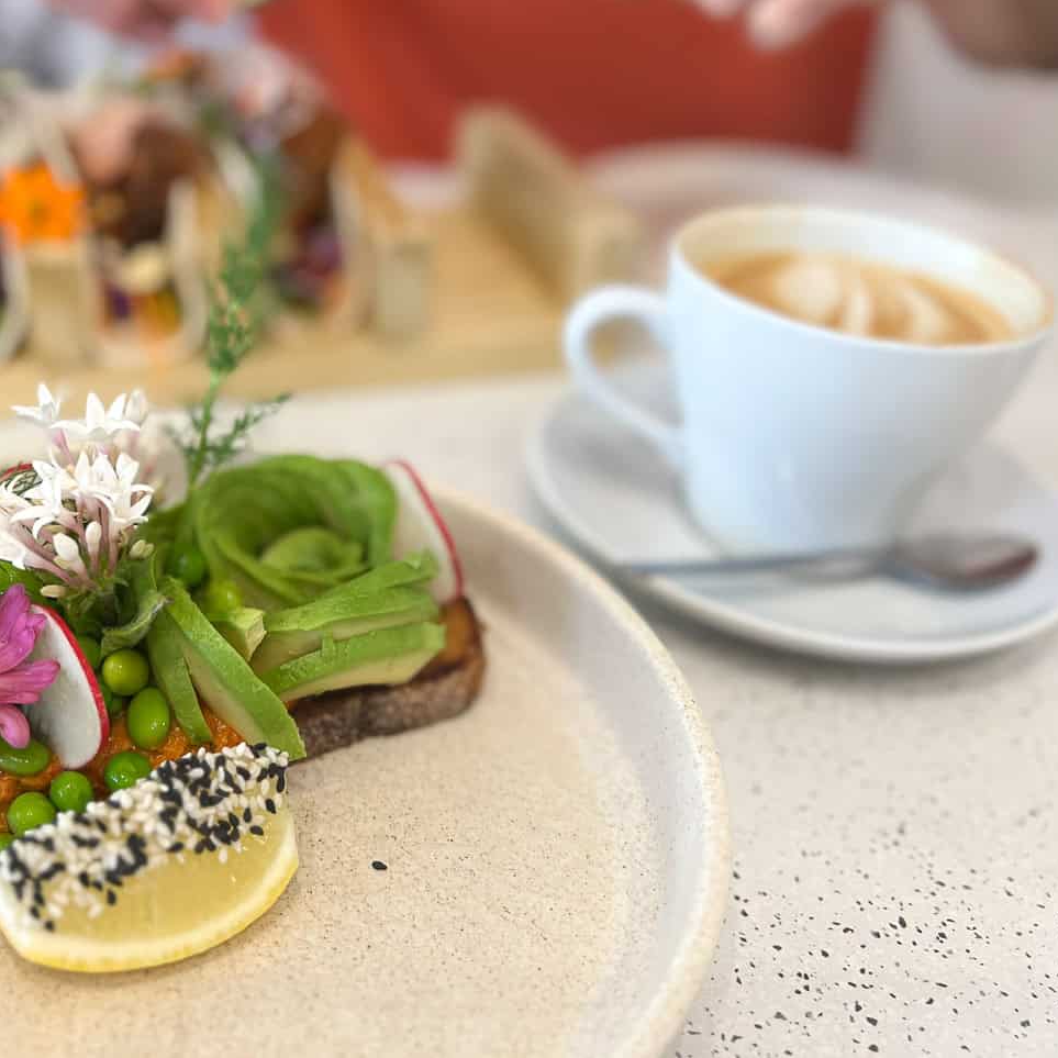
**Question:** How broad is the white coffee cup?
**Answer:** around 9.0 centimetres

**Question:** How do the wooden stand and the silver teaspoon compare, which is closer to the camera?
**Answer:** the silver teaspoon

